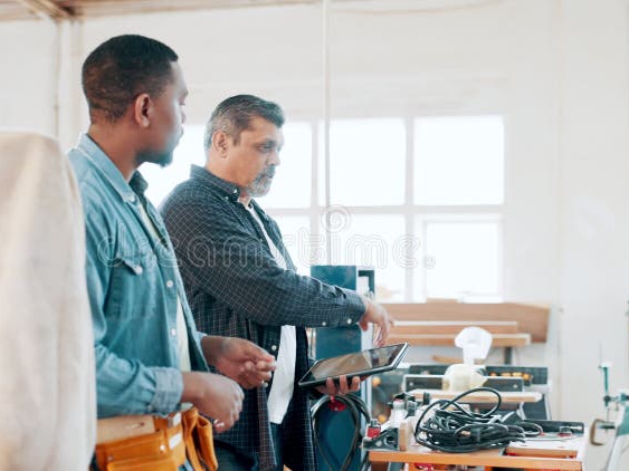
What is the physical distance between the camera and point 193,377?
4.22 feet

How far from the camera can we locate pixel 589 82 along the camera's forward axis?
5.11 meters

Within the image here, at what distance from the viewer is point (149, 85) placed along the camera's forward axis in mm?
1379

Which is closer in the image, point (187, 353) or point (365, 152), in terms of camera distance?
point (187, 353)

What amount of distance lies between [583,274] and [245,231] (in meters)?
3.49

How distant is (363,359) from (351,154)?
347cm

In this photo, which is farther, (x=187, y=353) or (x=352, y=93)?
(x=352, y=93)

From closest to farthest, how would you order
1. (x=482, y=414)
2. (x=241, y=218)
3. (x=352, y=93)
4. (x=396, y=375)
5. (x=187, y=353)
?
(x=187, y=353) → (x=241, y=218) → (x=482, y=414) → (x=396, y=375) → (x=352, y=93)

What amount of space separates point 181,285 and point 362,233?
4.11 meters

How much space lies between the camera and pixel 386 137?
5488mm

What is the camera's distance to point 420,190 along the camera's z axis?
5.49m

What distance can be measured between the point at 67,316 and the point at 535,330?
4484mm

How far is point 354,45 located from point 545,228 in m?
1.64

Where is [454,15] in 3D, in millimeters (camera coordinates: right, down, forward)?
(865, -1371, 5386)

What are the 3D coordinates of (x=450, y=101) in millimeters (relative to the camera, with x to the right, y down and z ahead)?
(845, -837, 5389)

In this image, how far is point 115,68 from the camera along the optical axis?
4.47ft

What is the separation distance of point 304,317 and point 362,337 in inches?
31.6

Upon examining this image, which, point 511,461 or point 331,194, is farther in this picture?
point 331,194

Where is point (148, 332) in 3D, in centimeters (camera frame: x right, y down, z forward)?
(-26, 15, 132)

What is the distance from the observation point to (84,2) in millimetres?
5679

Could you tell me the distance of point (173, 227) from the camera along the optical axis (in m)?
2.09

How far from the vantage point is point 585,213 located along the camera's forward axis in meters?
5.12

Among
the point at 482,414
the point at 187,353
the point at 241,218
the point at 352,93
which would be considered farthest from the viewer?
the point at 352,93
